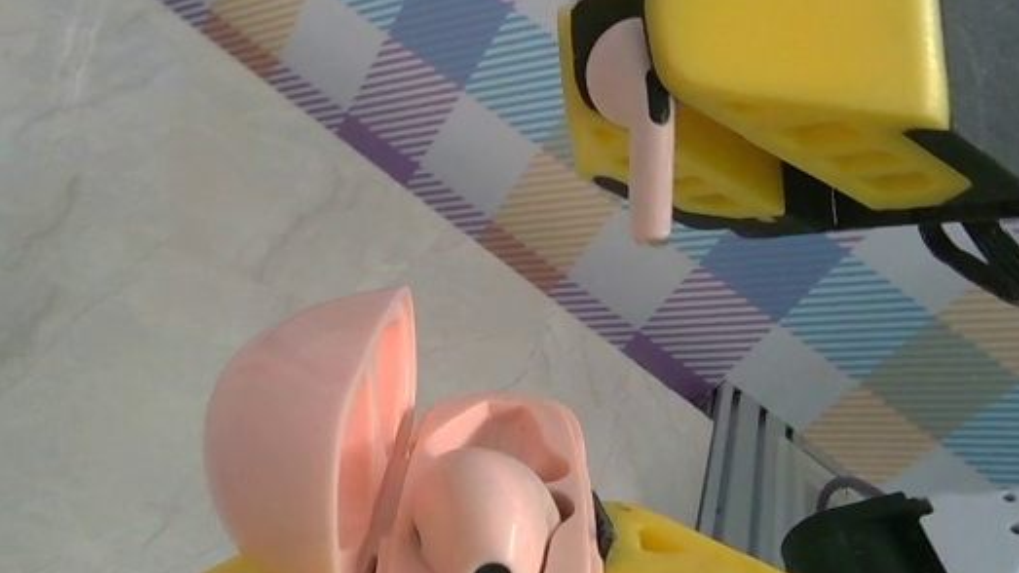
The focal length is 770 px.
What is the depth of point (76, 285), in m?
0.41
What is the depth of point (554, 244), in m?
0.73
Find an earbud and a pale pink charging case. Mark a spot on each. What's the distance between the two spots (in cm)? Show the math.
Earbud: at (486, 517), depth ≈ 6.3 cm
Pale pink charging case: at (316, 449), depth ≈ 5.9 cm
Offset across the image ≈ 1.5 cm
Depth offset = 6.3 - 5.9 = 0.4 cm
Straight-line distance = √(offset across the image² + depth offset²) = √(1.5² + 0.4²) = 1.6 cm
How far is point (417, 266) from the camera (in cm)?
59.3
